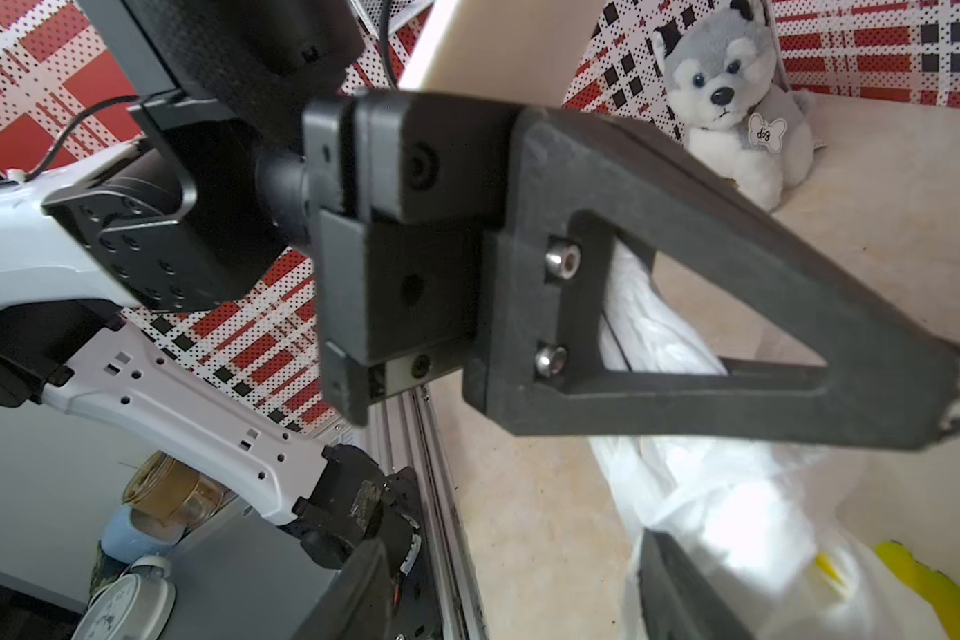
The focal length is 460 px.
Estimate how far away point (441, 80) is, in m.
0.091
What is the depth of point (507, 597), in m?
0.418
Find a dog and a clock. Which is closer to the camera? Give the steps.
Dog: at (748, 128), depth ≈ 52.1 cm
Clock: at (126, 618), depth ≈ 61.4 cm
Compare the depths: 52.1 < 61.4
Closer: dog
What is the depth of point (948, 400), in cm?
7.4
